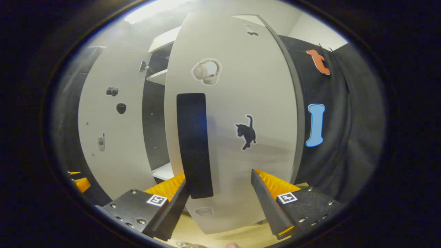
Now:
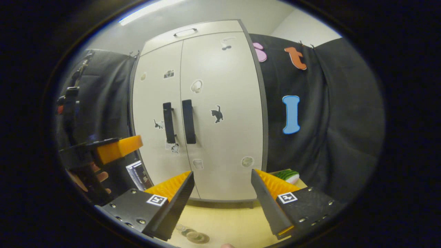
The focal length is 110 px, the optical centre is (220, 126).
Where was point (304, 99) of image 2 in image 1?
[329, 108]
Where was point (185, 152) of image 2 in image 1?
hidden
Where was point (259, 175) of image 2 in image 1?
on the gripper
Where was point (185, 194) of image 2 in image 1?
on the gripper
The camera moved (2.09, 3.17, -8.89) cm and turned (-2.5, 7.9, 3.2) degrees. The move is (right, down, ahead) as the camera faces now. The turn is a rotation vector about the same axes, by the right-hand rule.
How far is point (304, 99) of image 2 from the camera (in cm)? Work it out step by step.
Match in image 1: (329, 108)
Lens distortion: too large to triangulate
Depth by eye: about 60.8 cm
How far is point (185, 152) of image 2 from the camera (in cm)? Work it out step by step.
Match in image 1: hidden, so can't triangulate
Depth by eye: about 36.6 cm
